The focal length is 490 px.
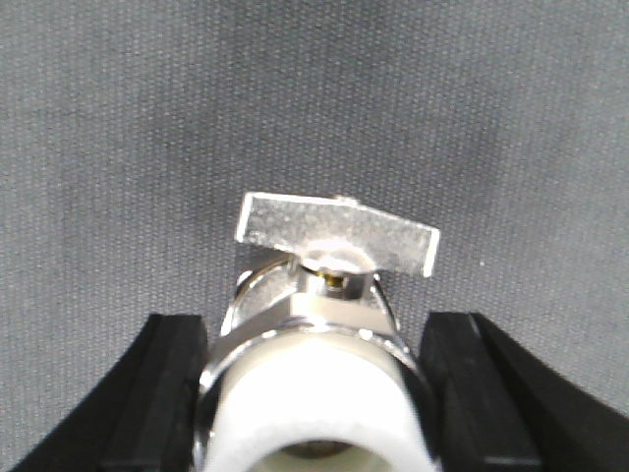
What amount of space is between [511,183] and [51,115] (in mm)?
158

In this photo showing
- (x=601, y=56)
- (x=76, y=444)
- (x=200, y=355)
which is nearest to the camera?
(x=76, y=444)

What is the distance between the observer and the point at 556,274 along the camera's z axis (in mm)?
173

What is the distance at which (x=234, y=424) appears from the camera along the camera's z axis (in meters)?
0.08

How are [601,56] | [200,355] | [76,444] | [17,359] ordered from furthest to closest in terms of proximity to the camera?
1. [17,359]
2. [601,56]
3. [200,355]
4. [76,444]

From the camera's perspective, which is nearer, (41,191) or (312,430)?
(312,430)

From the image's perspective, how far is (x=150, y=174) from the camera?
0.561 feet

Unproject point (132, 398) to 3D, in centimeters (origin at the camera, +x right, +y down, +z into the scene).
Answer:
(-3.0, 2.9, 8.1)

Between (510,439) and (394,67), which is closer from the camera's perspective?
(510,439)

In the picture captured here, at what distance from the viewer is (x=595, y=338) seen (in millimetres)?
179

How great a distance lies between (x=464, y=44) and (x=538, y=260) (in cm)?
7.8

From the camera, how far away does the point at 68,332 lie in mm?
184

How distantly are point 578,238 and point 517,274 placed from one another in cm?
2.4

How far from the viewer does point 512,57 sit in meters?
0.16

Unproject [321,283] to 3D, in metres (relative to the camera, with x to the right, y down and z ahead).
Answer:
(0.002, 0.014, 0.110)

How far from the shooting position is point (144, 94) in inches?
6.49

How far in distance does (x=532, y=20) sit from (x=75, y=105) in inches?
6.00

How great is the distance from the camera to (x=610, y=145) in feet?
0.54

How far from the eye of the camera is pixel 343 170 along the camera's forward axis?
167 mm

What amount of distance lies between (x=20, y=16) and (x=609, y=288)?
0.22 m

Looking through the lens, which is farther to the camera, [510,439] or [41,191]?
[41,191]

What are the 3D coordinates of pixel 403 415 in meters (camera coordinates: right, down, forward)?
(0.016, 0.034, 0.085)

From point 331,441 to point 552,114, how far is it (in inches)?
5.05
